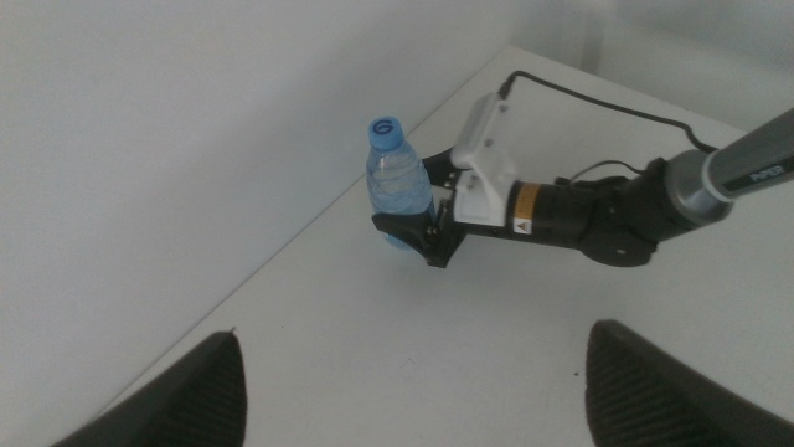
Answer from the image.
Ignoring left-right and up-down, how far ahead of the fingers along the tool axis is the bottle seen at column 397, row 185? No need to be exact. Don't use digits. Four hundred twenty-three millimetres.
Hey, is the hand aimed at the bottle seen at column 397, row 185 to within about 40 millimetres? No.
